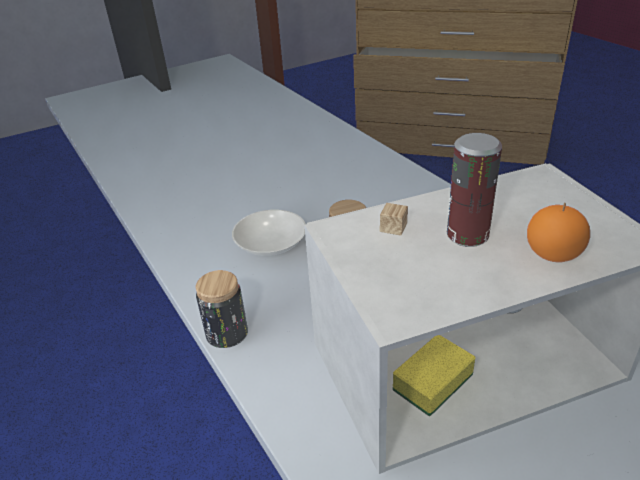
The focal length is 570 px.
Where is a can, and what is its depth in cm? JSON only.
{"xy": [473, 188], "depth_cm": 66.4}
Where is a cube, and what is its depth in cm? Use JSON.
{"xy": [393, 219], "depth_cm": 73.4}
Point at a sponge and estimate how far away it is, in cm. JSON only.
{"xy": [433, 374], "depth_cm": 78.8}
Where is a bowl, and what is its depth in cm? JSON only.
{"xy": [269, 232], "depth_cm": 116.2}
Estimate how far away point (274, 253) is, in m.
1.07
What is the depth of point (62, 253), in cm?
218.6
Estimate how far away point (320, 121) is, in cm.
158.8
